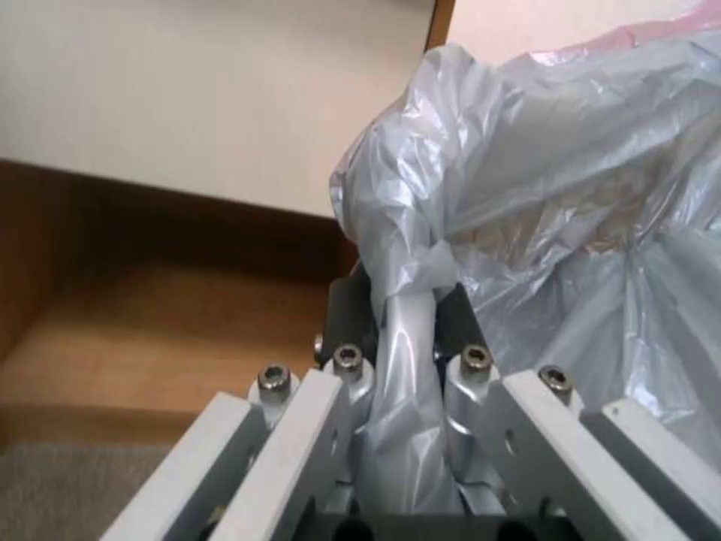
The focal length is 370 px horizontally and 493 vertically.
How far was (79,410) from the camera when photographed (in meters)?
0.386

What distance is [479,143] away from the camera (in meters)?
0.122

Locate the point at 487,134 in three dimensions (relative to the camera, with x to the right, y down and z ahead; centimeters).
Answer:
(4.3, -3.4, 12.4)

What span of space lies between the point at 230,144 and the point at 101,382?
287 mm

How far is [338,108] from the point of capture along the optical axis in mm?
266

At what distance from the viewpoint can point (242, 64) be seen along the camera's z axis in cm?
24.5

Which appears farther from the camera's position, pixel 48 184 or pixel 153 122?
pixel 48 184

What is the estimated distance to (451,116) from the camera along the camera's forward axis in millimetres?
119

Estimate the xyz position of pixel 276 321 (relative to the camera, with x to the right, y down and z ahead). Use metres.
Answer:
(-0.119, 0.055, 0.517)

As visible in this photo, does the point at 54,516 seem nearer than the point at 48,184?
Yes

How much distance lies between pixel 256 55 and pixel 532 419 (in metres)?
0.236

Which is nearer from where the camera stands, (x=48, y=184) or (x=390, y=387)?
(x=390, y=387)

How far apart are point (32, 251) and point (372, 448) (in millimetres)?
505

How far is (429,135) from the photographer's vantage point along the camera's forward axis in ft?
0.381

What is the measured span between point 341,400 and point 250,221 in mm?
590

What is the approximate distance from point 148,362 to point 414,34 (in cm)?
39.8

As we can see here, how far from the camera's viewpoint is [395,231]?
110mm

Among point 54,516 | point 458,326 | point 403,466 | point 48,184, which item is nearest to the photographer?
point 403,466

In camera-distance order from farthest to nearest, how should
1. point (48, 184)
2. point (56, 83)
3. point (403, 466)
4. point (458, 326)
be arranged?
point (48, 184) > point (56, 83) > point (458, 326) > point (403, 466)

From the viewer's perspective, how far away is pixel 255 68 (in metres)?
0.247

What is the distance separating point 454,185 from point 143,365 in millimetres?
435

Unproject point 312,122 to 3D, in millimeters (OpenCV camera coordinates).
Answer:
(-36, -80, 268)

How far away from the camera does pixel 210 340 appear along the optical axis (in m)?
0.472
